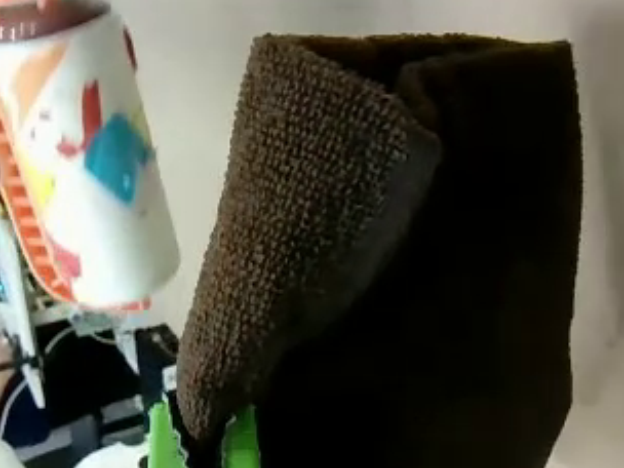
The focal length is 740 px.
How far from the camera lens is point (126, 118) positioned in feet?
0.765

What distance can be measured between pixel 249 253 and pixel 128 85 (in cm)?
13.1

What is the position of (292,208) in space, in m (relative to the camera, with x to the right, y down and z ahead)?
(-0.003, -0.004, 0.120)

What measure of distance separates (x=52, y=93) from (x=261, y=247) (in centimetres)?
12.7

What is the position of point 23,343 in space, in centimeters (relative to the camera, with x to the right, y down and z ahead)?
(-86.2, 33.7, 212.8)

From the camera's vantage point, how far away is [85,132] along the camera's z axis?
225mm

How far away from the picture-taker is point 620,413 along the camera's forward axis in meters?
0.244

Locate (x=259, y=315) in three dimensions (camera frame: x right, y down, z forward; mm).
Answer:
(-8, 13, 123)

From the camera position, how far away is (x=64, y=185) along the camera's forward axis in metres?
0.231

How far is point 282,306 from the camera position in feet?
0.403

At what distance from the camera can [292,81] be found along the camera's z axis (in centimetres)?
11.9

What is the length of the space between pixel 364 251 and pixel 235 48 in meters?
0.328

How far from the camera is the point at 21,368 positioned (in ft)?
7.141

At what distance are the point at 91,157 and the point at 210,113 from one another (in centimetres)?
25.4

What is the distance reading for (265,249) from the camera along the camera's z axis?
121mm

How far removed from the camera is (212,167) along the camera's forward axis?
497 mm
